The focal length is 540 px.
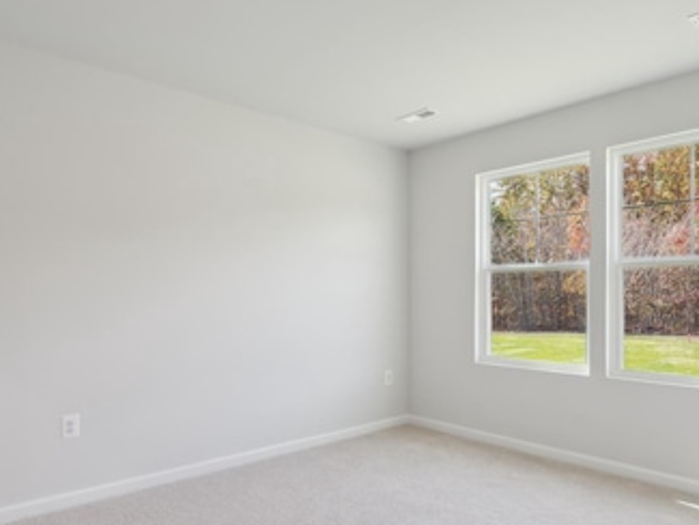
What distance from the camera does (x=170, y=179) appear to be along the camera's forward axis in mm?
3374

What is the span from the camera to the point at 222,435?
352 cm

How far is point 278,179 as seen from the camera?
3.95m

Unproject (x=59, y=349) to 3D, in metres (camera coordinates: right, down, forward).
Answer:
(-1.59, 0.48, 2.86)

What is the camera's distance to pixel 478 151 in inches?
173

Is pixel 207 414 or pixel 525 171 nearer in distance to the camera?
pixel 207 414

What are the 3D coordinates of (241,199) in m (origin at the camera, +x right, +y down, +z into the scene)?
(-0.75, -0.42, 3.72)

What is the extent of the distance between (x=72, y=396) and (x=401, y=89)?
2.66 m

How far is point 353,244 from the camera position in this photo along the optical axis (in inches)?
175

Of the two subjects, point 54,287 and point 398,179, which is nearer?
point 54,287

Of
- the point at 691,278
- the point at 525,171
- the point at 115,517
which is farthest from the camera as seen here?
the point at 525,171

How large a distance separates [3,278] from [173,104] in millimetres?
1438

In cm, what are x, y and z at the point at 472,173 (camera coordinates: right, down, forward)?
(97, -70, 443)

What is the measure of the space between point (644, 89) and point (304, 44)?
85.0 inches

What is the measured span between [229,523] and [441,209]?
2979 millimetres

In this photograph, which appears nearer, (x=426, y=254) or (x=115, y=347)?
(x=115, y=347)

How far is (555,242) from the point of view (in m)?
4.01

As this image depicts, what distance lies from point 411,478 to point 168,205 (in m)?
2.29

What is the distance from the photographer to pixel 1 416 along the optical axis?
105 inches

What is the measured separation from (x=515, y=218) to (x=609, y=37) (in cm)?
162

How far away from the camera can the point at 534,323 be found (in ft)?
13.4

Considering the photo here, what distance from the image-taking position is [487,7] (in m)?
2.55

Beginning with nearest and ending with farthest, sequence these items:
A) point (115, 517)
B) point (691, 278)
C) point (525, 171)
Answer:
point (115, 517) < point (691, 278) < point (525, 171)
